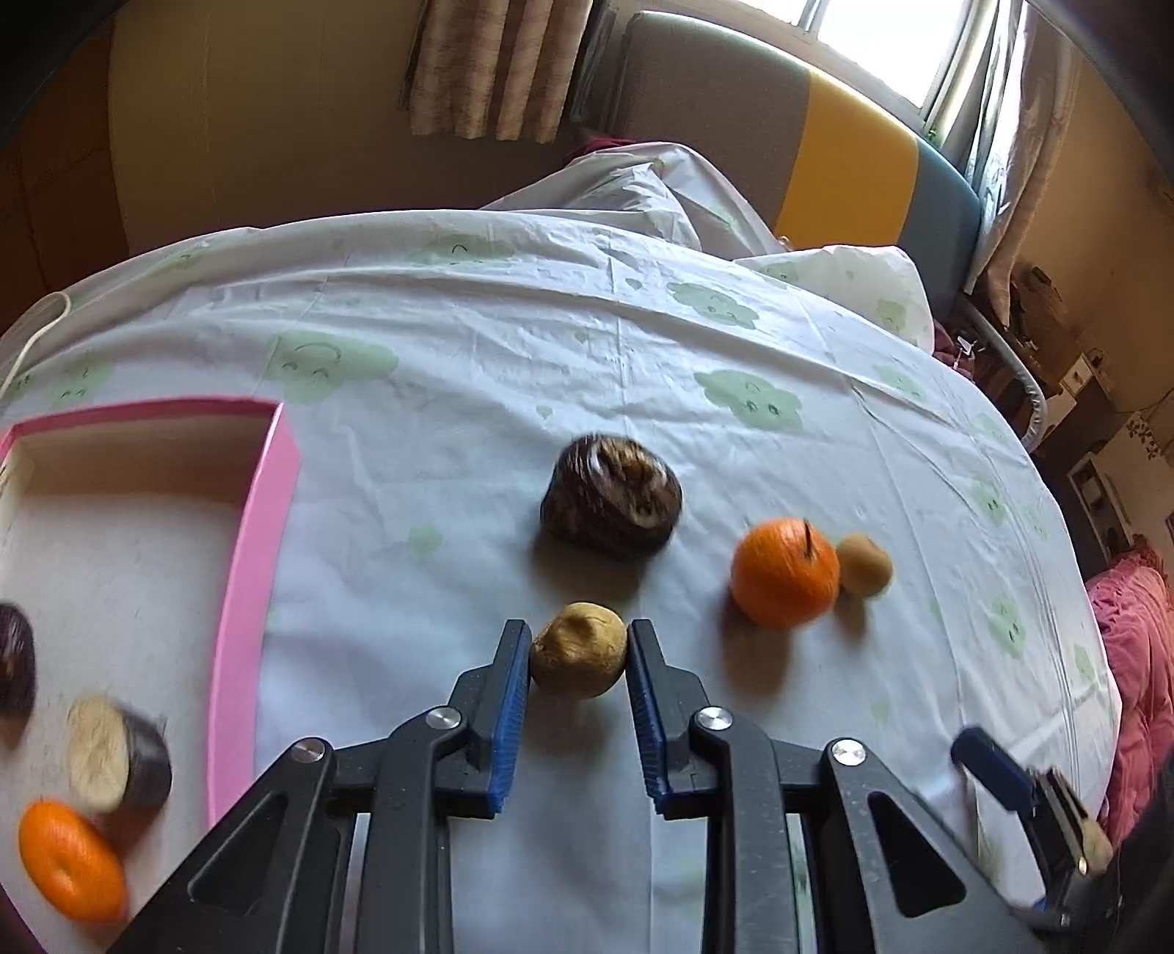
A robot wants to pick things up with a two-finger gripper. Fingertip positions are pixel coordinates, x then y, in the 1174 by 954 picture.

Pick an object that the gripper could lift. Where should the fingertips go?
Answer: [[526, 462], [698, 547]]

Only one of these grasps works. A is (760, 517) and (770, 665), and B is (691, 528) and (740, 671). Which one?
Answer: A

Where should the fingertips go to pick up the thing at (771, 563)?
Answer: [[722, 520], [817, 655]]

